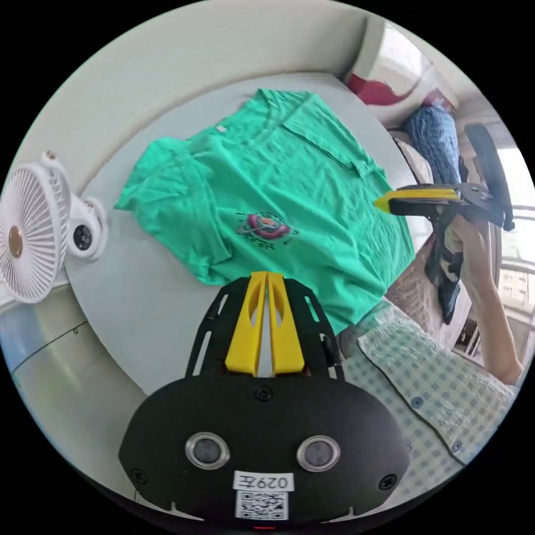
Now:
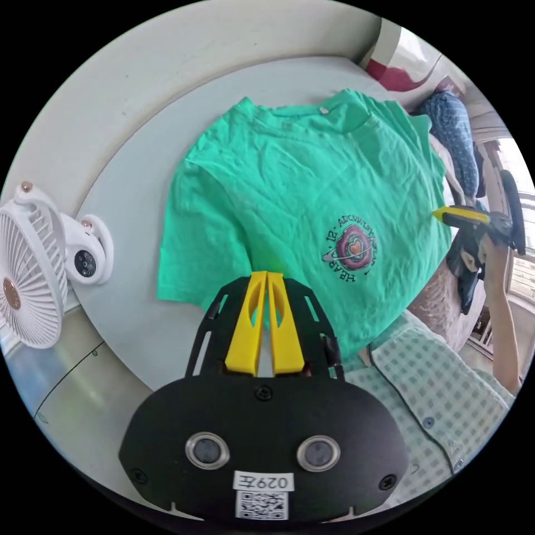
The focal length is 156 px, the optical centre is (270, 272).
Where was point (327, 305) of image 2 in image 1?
hidden
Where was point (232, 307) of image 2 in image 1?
on the gripper
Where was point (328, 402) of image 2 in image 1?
on the gripper
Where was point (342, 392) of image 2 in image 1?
on the gripper
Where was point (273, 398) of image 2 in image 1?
on the gripper
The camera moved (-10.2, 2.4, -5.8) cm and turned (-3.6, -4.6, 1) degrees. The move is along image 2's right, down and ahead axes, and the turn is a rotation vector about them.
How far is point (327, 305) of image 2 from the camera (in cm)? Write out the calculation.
Same point in image 1: hidden, so can't triangulate
Depth ≈ 22.5 cm
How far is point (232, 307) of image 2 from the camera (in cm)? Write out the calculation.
Same point in image 1: it moves with the camera, so can't triangulate
Depth ≈ 8.7 cm
